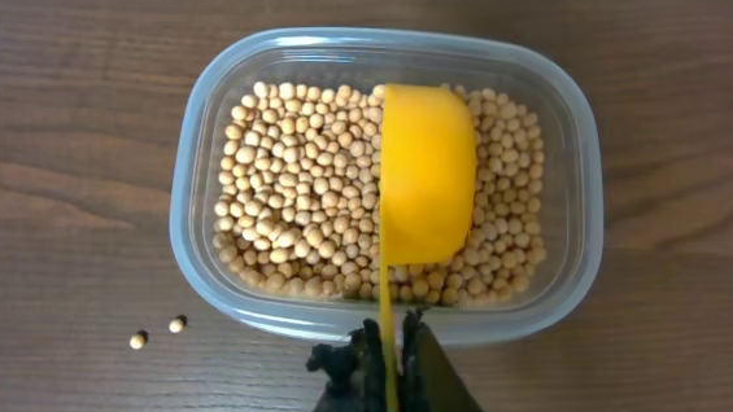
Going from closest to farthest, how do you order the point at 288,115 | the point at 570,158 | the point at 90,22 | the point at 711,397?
the point at 570,158 → the point at 288,115 → the point at 711,397 → the point at 90,22

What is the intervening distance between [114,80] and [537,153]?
0.23 metres

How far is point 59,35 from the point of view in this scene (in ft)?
0.82

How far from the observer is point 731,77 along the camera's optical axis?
0.25m

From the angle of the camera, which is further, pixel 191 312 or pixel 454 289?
pixel 191 312

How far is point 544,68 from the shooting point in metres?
0.17

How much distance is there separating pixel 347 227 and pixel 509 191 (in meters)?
0.07

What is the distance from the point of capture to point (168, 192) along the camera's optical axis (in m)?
0.23

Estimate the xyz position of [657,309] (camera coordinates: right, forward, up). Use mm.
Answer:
(156, 218, -55)

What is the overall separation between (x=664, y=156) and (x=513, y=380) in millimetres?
156

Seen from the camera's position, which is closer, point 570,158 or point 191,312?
point 570,158

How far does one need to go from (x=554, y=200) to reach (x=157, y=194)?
0.652ft

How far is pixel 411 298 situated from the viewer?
166mm

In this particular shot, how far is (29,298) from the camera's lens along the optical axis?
218 millimetres

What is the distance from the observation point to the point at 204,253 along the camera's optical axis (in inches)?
6.15

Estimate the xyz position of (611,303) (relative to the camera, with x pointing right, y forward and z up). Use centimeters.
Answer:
(13.1, 21.8, -5.2)

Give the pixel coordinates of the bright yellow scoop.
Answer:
(423, 174)

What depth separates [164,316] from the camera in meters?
0.22
